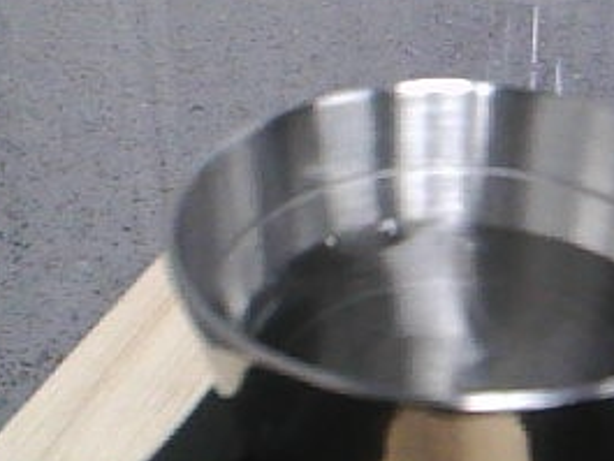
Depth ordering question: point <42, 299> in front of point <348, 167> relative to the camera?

No

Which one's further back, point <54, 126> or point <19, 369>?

point <54, 126>

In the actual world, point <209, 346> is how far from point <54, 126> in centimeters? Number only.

42.8

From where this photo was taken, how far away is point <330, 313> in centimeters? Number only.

11.1

